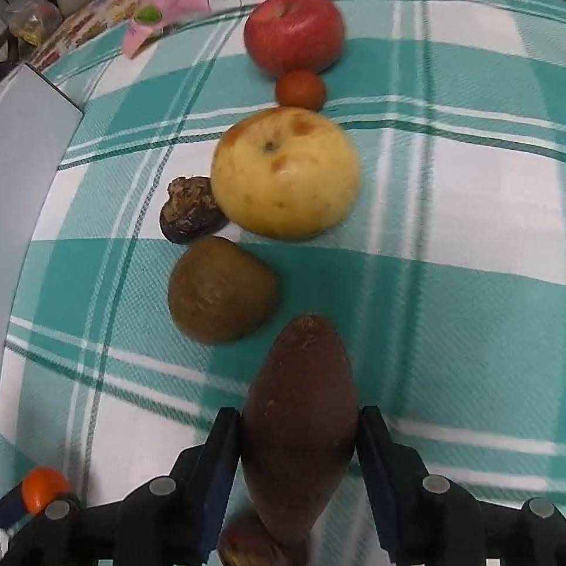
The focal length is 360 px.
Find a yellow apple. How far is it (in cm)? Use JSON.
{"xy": [285, 173], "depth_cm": 13.5}
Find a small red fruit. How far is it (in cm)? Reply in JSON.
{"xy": [300, 89], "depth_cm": 17.8}
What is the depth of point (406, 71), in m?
0.18
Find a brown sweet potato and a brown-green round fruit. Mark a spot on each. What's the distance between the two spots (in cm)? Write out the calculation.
Brown sweet potato: pixel (297, 419), depth ≈ 10.3 cm
Brown-green round fruit: pixel (222, 290), depth ≈ 14.2 cm
Offset in the image plane ≈ 5.1 cm
Depth offset = 14.2 − 10.3 = 3.9 cm
Distance = √(offset in the image plane² + depth offset²) = √(5.1² + 3.9²) = 6.4 cm
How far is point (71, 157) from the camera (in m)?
0.28
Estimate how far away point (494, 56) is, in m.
0.17
